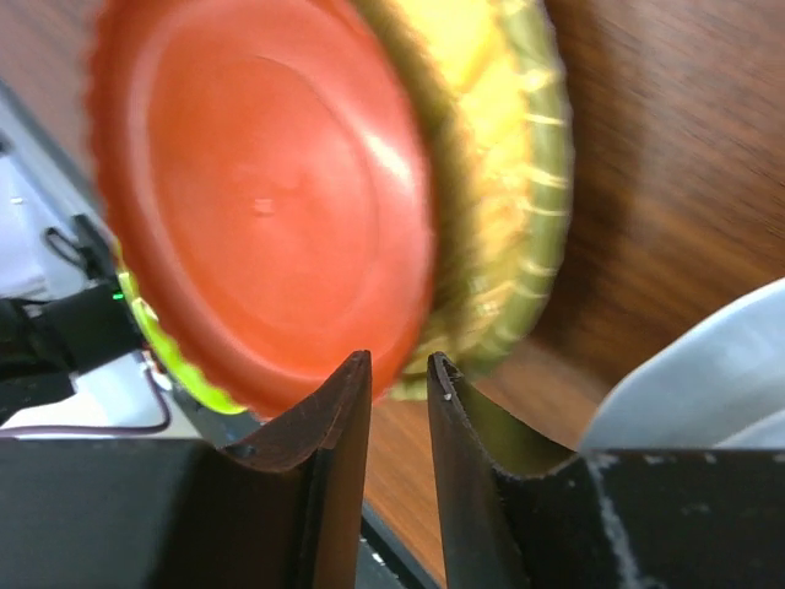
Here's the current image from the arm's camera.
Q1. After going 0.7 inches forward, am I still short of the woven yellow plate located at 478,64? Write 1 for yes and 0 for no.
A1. 1

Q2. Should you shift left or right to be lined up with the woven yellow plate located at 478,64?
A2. right

